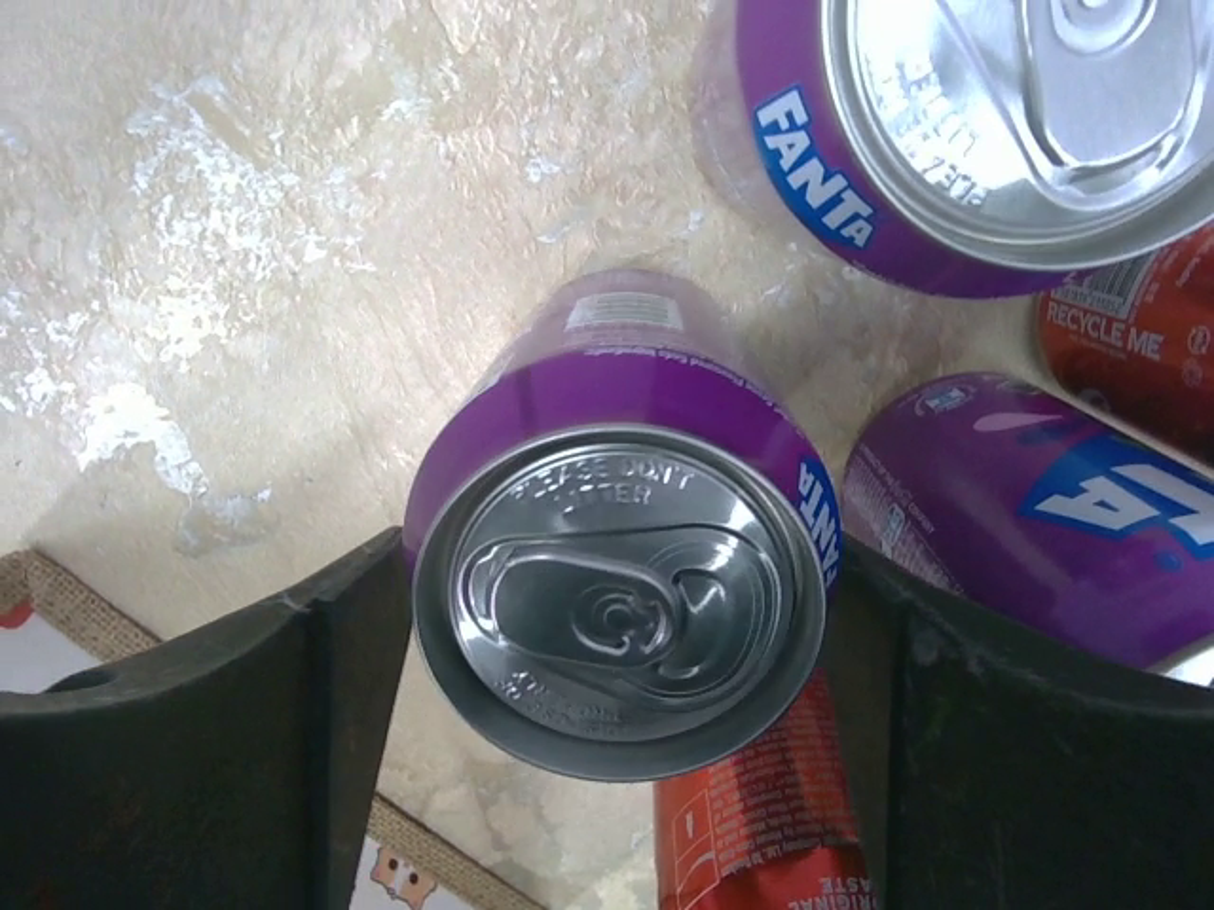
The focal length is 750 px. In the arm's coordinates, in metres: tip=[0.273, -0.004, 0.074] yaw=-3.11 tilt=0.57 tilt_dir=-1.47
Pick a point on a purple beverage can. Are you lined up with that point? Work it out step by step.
Purple beverage can: pixel (621, 520)
Where the gripper would land: (613, 543)
Error right in the picture: about 0.005 m
Error up in the picture: about 0.026 m
Picture right, in the arm's axes = (cos(yaw), sin(yaw)) = (cos(-3.11), sin(-3.11)) = (-1.000, -0.032)
Picture up, in the arm's axes = (-sin(yaw), cos(yaw)) = (0.032, -1.000)
Move = error right * picture right + error up * picture up = 0.005 * (-1.000, -0.032) + 0.026 * (0.032, -1.000) = (-0.004, -0.026) m
Target = tip + move = (0.273, -0.004) + (-0.004, -0.026) = (0.269, -0.030) m
Distance to move = sqrt((-0.004)^2 + (-0.026)^2) = 0.026 m
Lined up (within 0.02 m)? 0.026 >= 0.02, so no
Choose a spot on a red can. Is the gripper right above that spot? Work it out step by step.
Red can: pixel (752, 829)
Where the gripper would land: (613, 543)
Error right in the picture: about 0.028 m
Error up in the picture: about -0.047 m
Picture right, in the arm's axes = (cos(yaw), sin(yaw)) = (cos(-3.11), sin(-3.11)) = (-1.000, -0.032)
Picture up, in the arm's axes = (-sin(yaw), cos(yaw)) = (0.032, -1.000)
Move = error right * picture right + error up * picture up = 0.028 * (-1.000, -0.032) + (-0.047) * (0.032, -1.000) = (-0.030, 0.046) m
Target = tip + move = (0.273, -0.004) + (-0.030, 0.046) = (0.243, 0.042) m
Distance to move = sqrt((-0.030)^2 + 0.046^2) = 0.055 m
Lined up (within 0.02 m)? 0.055 >= 0.02, so no
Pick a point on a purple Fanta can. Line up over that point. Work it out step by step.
Purple Fanta can: pixel (968, 146)
Where the gripper would land: (613, 543)
Error right in the picture: about 0.041 m
Error up in the picture: about 0.069 m
Picture right, in the arm's axes = (cos(yaw), sin(yaw)) = (cos(-3.11), sin(-3.11)) = (-1.000, -0.032)
Picture up, in the arm's axes = (-sin(yaw), cos(yaw)) = (0.032, -1.000)
Move = error right * picture right + error up * picture up = 0.041 * (-1.000, -0.032) + 0.069 * (0.032, -1.000) = (-0.039, -0.070) m
Target = tip + move = (0.273, -0.004) + (-0.039, -0.070) = (0.234, -0.074) m
Distance to move = sqrt((-0.039)^2 + (-0.070)^2) = 0.080 m
Lined up before the move (within 0.02 m)? 0.080 >= 0.02, so no
